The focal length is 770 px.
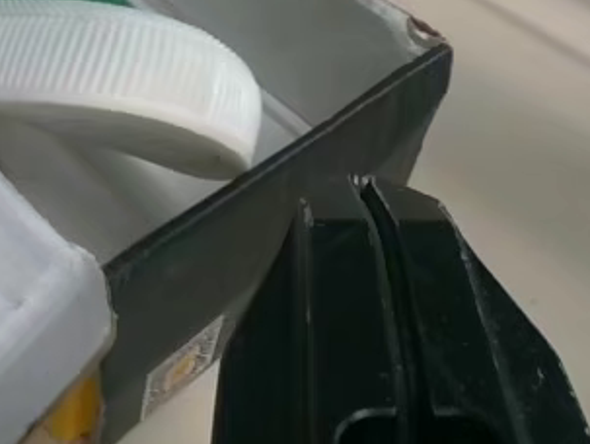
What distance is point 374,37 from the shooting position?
215 mm

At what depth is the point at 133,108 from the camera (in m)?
0.157

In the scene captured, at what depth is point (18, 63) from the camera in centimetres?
16.1

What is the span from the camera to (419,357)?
0.065 metres

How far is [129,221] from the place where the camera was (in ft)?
0.716

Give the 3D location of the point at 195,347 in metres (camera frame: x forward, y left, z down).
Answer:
(0.187, 0.024, 0.030)

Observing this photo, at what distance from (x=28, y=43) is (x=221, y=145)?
0.047m

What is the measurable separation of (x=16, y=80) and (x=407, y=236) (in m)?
0.114

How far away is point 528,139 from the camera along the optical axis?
1.013 ft

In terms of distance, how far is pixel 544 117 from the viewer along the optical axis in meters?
0.321

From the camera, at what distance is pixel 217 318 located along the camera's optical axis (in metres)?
0.182

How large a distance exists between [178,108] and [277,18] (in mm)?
89

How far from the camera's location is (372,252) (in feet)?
0.243

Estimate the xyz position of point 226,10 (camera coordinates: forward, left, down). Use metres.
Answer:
(0.252, 0.022, -0.070)

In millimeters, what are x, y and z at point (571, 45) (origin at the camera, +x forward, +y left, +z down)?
(364, -134, -85)
